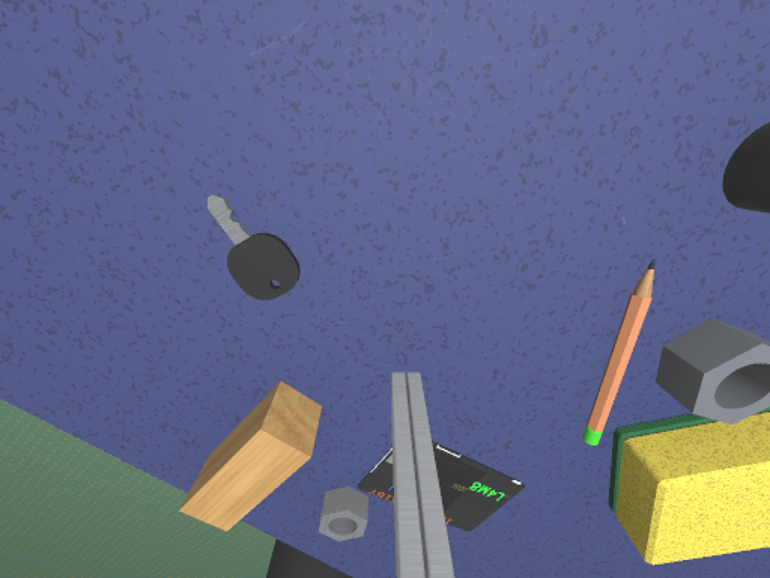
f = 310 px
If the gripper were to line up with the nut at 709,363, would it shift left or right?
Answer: Right
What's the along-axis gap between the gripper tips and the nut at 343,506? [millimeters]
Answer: Approx. 5 mm
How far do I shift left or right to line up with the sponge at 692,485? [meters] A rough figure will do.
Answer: Right by 0.13 m
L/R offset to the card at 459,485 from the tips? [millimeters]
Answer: Right by 35 mm
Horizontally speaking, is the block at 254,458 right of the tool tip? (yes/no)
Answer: No
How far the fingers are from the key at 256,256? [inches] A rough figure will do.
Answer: Approx. 3 in
